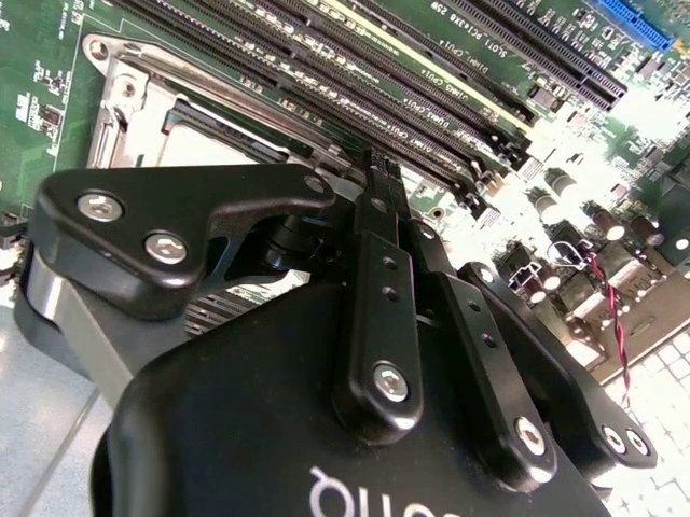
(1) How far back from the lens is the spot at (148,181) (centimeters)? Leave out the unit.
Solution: 8.7
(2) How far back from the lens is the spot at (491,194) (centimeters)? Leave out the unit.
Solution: 14.2
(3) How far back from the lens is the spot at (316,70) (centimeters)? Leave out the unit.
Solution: 13.4
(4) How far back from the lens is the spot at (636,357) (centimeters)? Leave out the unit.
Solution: 15.8
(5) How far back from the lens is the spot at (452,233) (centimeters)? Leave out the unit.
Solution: 17.1
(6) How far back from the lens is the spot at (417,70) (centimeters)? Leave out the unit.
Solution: 13.5
